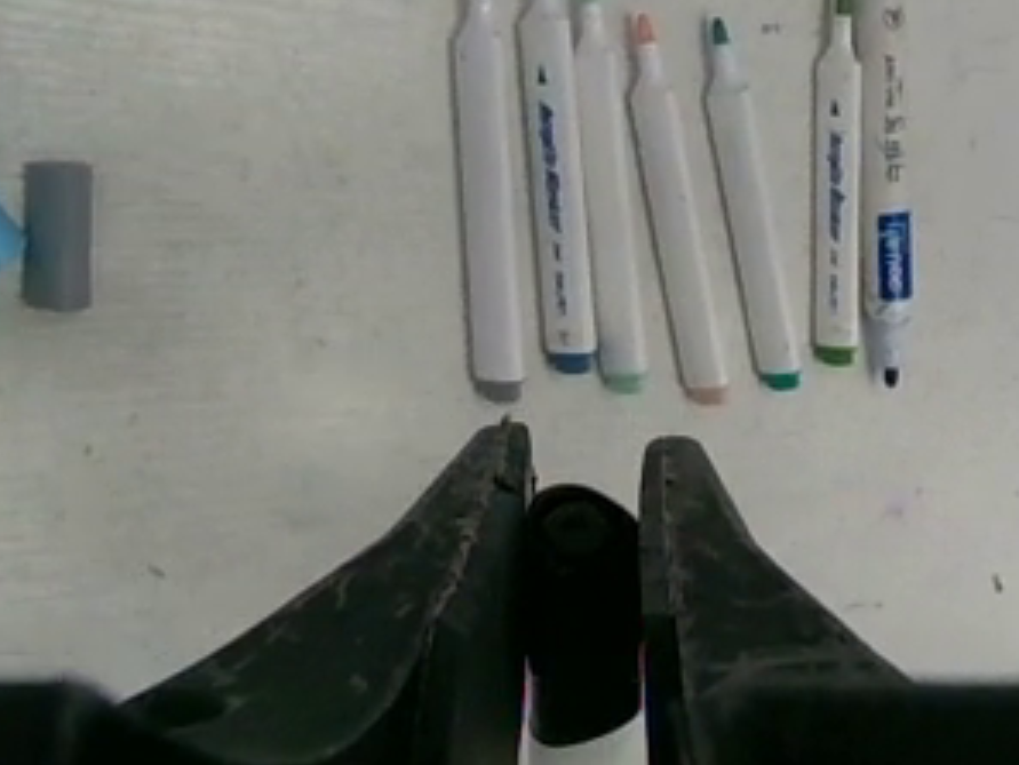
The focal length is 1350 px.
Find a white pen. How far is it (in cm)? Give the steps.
Location: (729, 108)
Edges: (714, 19), (783, 390)
Span in pixels = √((783 - 714)² + (390 - 19)²) = 377 px
True span ≈ 11.2 cm
Distance = focal length × true span / span in pixels = 1350 × 11.2 / 377 = 40.1 cm
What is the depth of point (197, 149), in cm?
29.6
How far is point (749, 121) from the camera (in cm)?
37.3
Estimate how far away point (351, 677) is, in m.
0.08
